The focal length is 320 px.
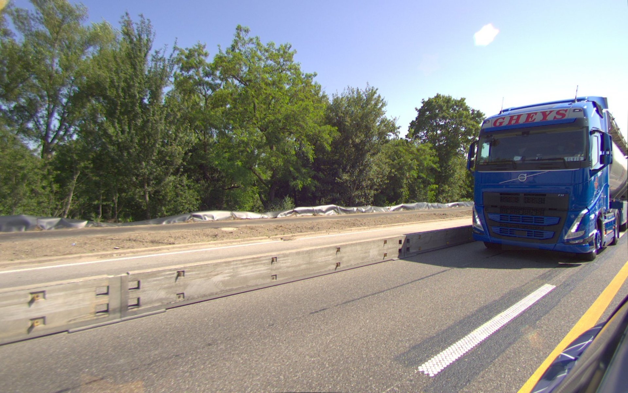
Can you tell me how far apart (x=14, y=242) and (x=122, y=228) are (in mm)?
2985

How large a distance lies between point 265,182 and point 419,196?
15.6 metres

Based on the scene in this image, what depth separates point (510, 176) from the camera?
786cm

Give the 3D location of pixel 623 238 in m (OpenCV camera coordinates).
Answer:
(10.78, 1.52, 11.16)

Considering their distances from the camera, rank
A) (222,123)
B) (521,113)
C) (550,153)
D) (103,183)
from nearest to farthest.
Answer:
(521,113) < (550,153) < (103,183) < (222,123)

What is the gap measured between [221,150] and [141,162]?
7.25 m

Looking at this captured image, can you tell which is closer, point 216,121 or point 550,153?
point 550,153

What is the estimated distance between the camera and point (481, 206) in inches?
330

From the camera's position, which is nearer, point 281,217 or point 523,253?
point 523,253

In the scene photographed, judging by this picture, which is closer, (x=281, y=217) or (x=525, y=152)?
(x=525, y=152)

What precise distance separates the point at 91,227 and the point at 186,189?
5.97 m

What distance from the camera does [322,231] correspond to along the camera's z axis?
12097 millimetres

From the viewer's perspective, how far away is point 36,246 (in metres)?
7.58

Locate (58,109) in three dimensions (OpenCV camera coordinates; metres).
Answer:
(-24.03, -7.62, 31.01)

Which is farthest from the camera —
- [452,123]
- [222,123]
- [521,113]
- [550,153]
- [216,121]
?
[452,123]

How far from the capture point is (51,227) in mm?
11242

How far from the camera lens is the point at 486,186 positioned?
27.2 ft

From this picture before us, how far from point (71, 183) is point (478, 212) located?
1473 cm

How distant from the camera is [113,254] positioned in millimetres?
7633

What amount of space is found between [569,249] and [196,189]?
15222mm

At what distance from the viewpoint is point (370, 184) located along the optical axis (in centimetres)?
2344

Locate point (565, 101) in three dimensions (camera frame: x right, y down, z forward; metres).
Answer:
(6.32, -2.18, 8.04)

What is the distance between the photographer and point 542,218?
24.0ft
